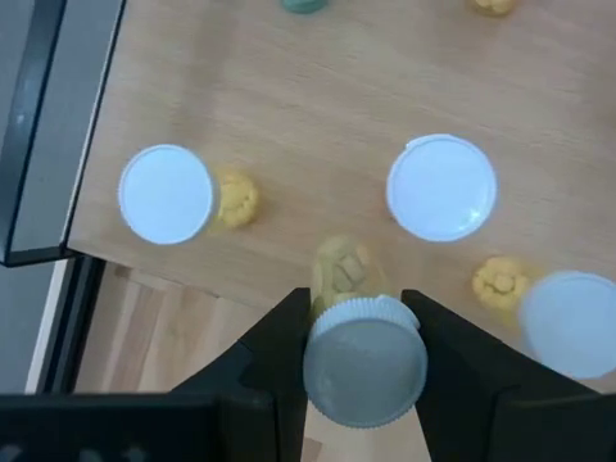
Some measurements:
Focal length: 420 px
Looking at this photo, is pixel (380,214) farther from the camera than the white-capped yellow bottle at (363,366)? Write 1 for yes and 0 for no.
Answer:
1
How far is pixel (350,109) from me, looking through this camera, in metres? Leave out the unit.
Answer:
0.162
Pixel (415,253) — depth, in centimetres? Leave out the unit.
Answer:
16.2
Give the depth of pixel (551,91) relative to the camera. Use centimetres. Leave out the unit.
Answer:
15.3
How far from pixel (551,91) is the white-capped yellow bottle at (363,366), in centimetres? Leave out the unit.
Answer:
13.4
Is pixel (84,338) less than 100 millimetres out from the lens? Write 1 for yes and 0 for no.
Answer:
0
